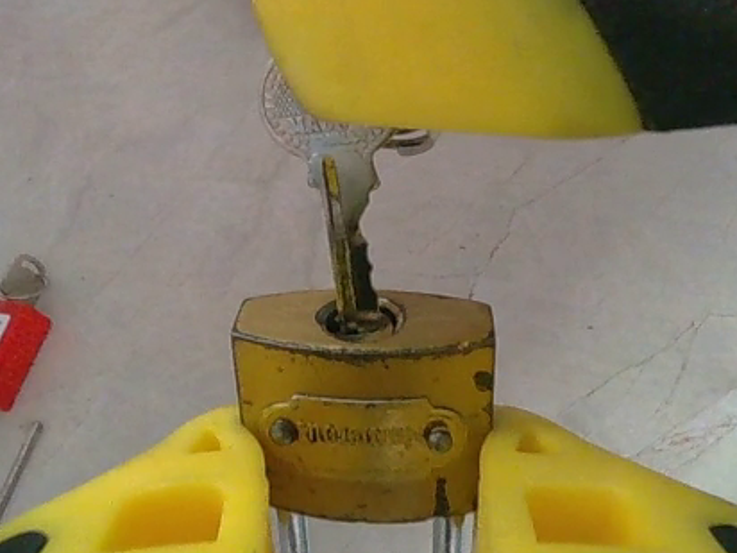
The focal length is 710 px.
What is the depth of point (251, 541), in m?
0.062
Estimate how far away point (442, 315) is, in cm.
9.2
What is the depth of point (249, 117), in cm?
38.4
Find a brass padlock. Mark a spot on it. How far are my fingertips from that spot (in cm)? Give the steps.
Where the fingertips would meet: at (375, 454), depth ≈ 9.3 cm
Brass padlock: at (369, 423), depth ≈ 8.3 cm
Ahead = object depth - fingertip depth = 8.3 - 9.3 = -1.0 cm
Right of the fingertips ≈ -0.1 cm
Down from the fingertips ≈ -0.7 cm
Distance = sqrt(ahead^2 + right^2 + down^2) = sqrt((-1.0)^2 + (-0.1)^2 + (-0.7)^2) = 1.2 cm
